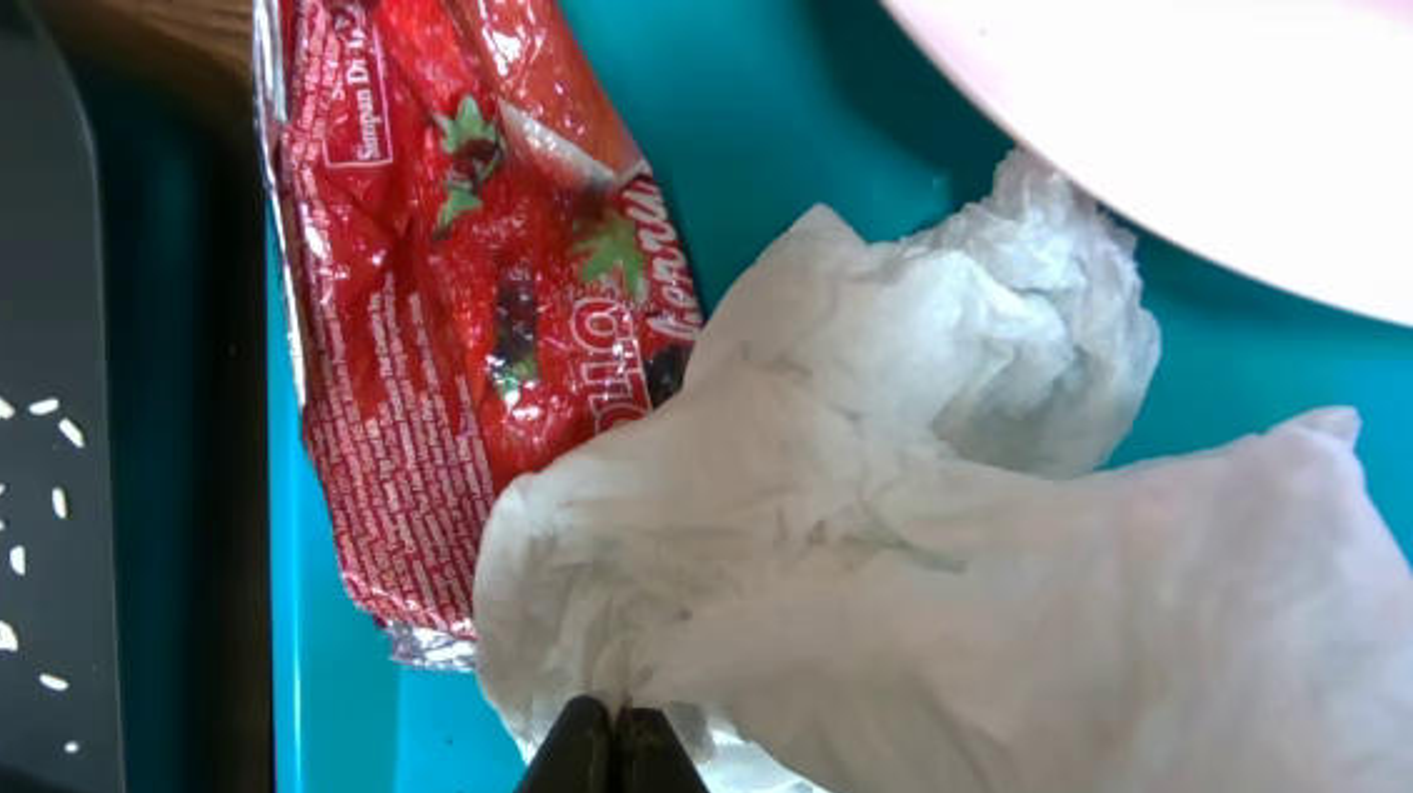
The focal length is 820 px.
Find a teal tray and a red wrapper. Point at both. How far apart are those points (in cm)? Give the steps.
Teal tray: pixel (794, 111), depth ≈ 10.3 cm
Red wrapper: pixel (498, 313), depth ≈ 10.4 cm
Difference in the image plane ≈ 4.5 cm
Depth difference = 10.4 − 10.3 = 0.1 cm
Straight-line distance = √(difference in the image plane² + depth difference²) = √(4.5² + 0.1²) = 4.5 cm
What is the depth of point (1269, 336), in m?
0.097
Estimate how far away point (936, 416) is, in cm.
9.6
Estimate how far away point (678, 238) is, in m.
0.111
